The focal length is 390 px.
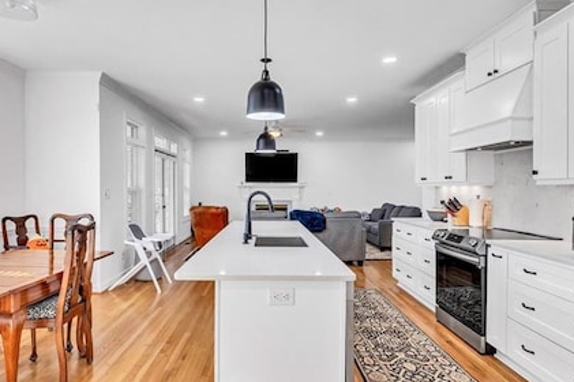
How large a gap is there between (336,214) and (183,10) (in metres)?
4.24

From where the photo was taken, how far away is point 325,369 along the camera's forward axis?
1.85m

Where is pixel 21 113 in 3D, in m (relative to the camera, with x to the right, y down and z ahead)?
(-3.14, -0.91, 4.45)

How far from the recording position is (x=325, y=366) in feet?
6.06

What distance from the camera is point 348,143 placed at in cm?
1050

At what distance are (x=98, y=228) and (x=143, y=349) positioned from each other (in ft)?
6.80

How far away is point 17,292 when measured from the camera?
212 centimetres

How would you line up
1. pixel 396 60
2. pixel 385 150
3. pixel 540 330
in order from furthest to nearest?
pixel 385 150 > pixel 396 60 > pixel 540 330

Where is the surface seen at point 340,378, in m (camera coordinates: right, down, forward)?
(0.25, 0.90, 1.85)

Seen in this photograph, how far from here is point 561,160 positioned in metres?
2.70

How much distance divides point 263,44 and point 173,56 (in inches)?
39.3

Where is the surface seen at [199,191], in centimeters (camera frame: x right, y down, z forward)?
(-239, 2, 1043)

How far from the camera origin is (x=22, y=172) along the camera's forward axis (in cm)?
446

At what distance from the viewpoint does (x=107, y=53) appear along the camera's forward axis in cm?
388

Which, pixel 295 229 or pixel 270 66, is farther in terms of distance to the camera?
pixel 270 66

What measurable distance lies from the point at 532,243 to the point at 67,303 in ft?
10.9

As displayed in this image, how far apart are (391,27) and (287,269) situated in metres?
2.46

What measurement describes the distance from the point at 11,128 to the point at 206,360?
3520 millimetres

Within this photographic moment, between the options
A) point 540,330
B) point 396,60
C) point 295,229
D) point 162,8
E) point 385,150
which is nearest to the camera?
point 540,330

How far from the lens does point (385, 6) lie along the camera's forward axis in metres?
2.92

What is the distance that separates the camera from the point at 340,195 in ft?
34.3

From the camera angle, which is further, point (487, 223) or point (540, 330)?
point (487, 223)

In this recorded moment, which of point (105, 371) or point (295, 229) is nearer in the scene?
point (105, 371)
